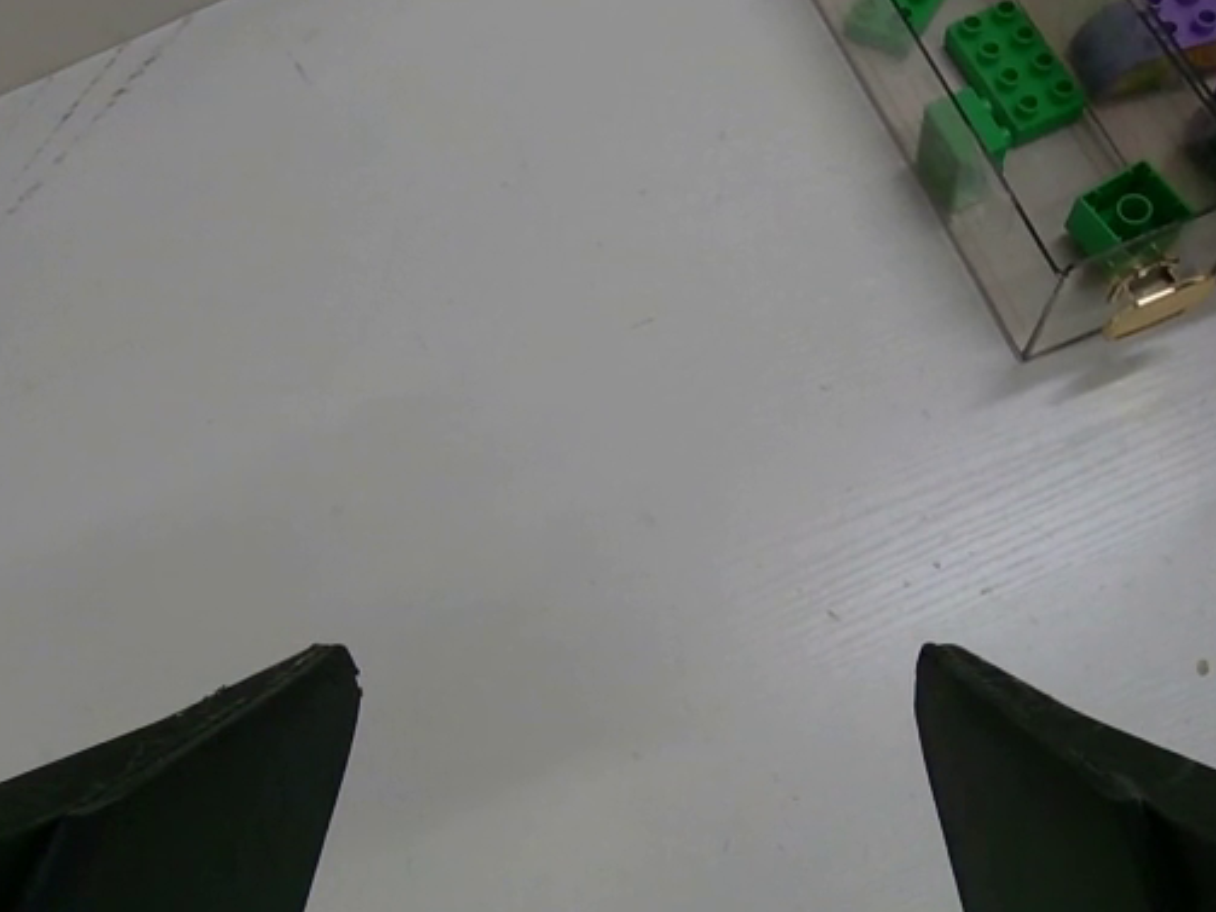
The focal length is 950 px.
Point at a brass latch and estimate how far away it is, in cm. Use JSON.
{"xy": [1154, 293], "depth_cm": 32.9}
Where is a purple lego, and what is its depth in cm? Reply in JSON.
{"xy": [1197, 15], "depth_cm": 37.7}
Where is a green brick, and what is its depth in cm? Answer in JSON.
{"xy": [876, 27], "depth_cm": 38.5}
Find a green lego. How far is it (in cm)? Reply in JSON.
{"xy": [999, 52], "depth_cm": 39.9}
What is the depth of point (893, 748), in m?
0.34
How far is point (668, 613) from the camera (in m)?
0.36
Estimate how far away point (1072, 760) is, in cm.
9.4
